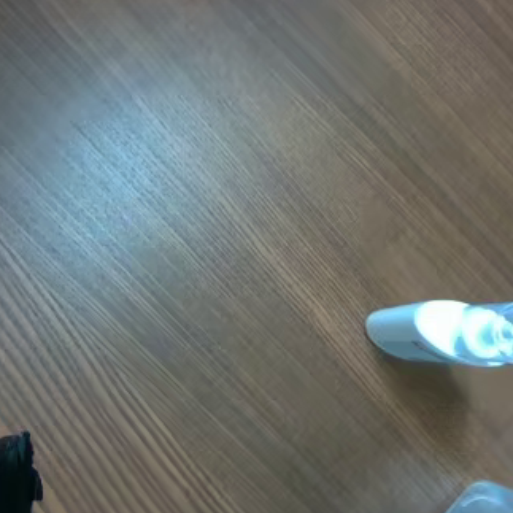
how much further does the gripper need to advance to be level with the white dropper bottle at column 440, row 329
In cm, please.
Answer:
17.1 cm
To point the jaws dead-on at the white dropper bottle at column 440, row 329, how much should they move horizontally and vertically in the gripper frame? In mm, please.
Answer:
85 mm right; 76 mm down
